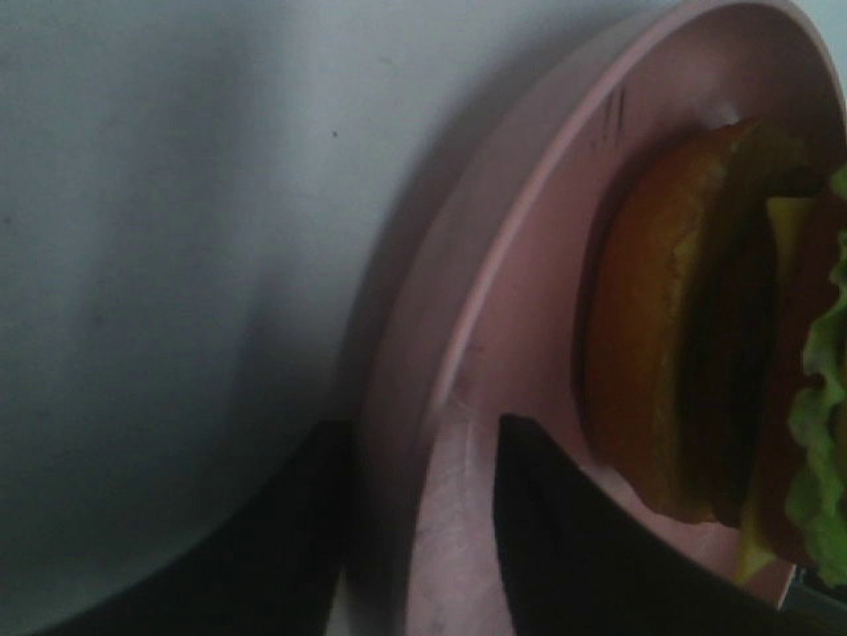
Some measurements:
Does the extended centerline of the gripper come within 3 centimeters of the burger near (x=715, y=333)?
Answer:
no
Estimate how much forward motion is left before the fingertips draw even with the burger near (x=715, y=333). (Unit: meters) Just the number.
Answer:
0.030
